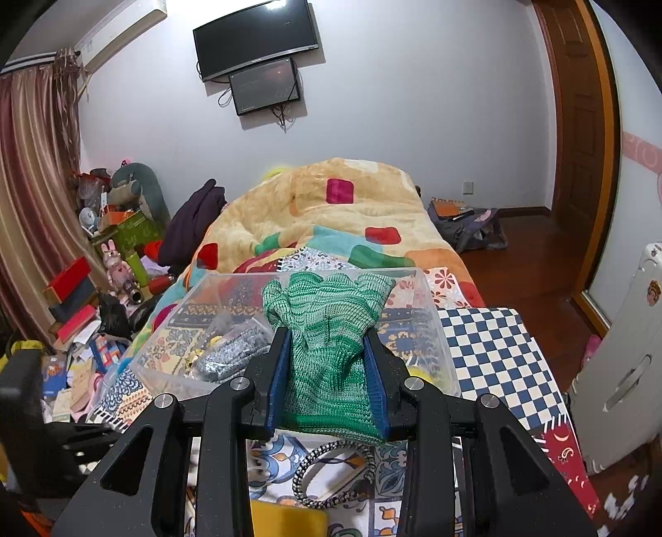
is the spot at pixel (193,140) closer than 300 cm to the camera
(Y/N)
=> Y.
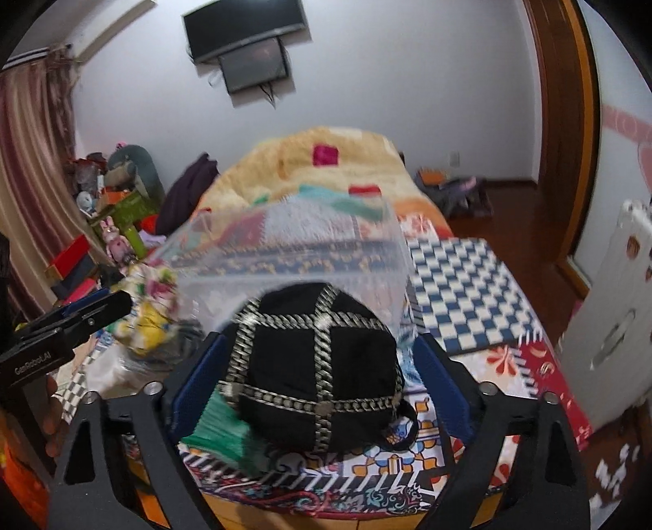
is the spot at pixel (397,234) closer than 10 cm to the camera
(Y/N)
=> N.
